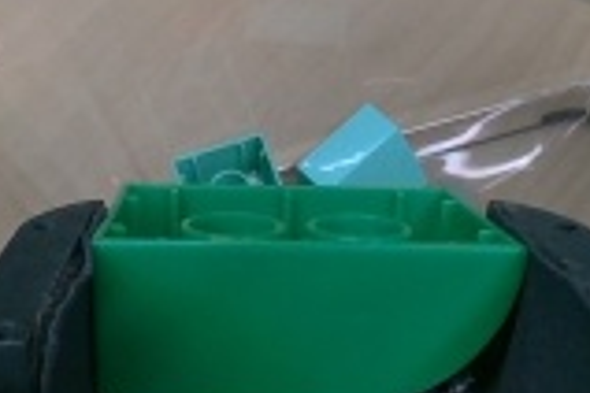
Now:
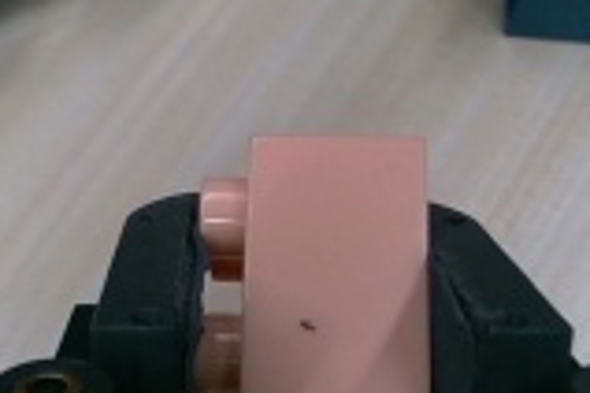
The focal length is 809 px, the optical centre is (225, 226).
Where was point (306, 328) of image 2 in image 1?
out of view
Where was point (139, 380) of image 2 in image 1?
on the gripper
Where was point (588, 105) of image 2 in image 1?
out of view
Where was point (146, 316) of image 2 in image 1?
on the gripper
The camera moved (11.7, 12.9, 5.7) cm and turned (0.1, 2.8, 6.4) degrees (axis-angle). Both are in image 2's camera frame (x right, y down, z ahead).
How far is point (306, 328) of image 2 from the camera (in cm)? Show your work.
Match in image 1: out of view, so can't triangulate
Depth by eye ≈ 9.2 cm
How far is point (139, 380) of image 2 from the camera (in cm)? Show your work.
Match in image 1: it moves with the camera, so can't triangulate
Depth by eye ≈ 7.7 cm
